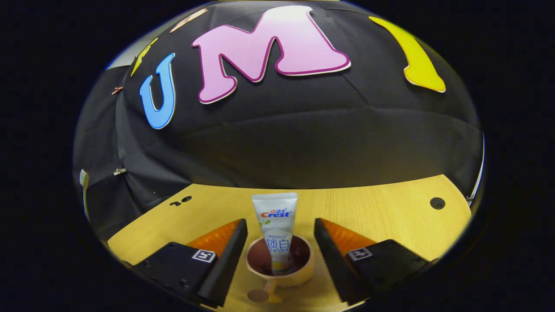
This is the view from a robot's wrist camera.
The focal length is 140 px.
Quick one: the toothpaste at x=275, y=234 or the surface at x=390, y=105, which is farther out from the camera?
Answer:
The surface at x=390, y=105.
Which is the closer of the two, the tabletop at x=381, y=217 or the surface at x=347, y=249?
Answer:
The surface at x=347, y=249.
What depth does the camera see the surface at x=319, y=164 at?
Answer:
~13.4 inches.
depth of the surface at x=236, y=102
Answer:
~11.2 inches.
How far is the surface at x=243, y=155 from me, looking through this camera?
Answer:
~15.1 inches.
